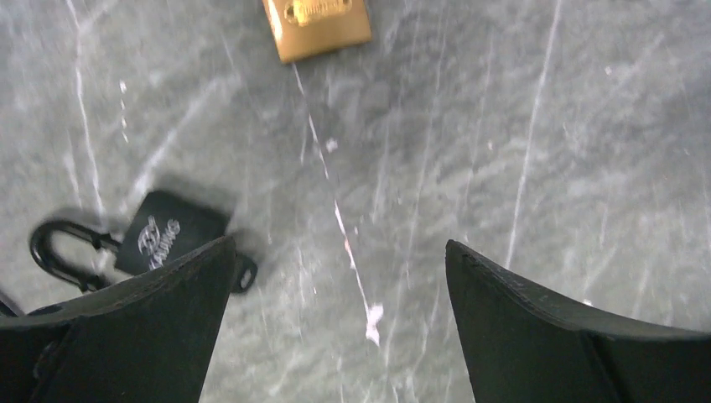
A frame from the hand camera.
Prompt: The surface at (75, 199) closer than 30 cm to the lens?
Response: yes

Prompt: Next: depth of the surface at (377, 311) minus depth of the surface at (103, 294). (in cm) Number only.
Response: 17.8

Prompt: how far away is the surface at (506, 274) from the camera in this shot
(in cm) Number only.
Response: 10.6

Prompt: Order the surface at (614, 336) and the surface at (142, 335) by distance to the camera: which is closest?
Response: surface at (614, 336)

